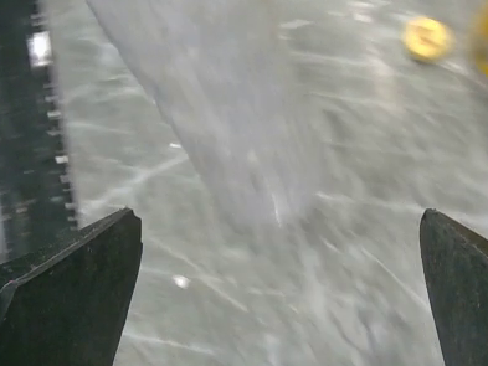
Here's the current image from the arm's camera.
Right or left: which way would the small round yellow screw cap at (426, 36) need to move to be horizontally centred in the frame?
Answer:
left
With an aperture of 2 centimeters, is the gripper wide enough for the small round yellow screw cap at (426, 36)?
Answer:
No
